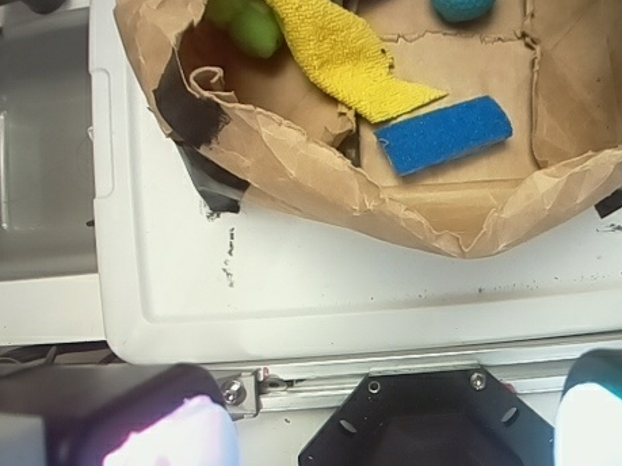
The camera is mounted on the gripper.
Suppose the left side of the image were blacked out. Would the blue sponge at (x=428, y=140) be hidden?

no

Cropping away the half of the image with the blue sponge, which half would be kept, left or right?

left

